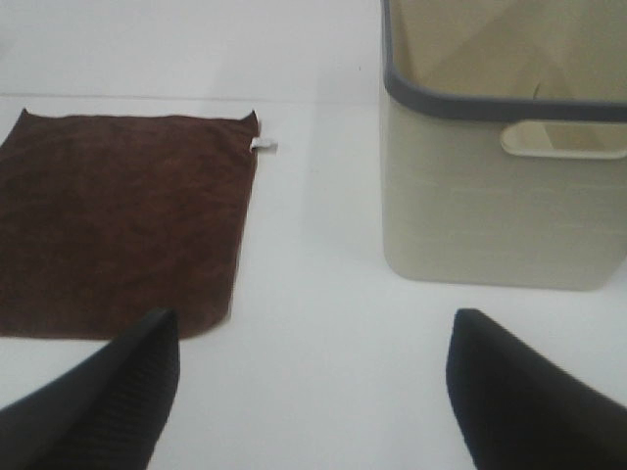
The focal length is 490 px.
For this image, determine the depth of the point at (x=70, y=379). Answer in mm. The point at (x=70, y=379) sits about 84 mm away.
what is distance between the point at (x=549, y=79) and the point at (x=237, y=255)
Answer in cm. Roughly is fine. The distance is about 38 cm.
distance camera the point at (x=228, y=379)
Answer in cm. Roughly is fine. The depth is 37 cm.
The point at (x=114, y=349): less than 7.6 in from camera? Yes.
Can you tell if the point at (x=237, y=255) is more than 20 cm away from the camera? Yes.
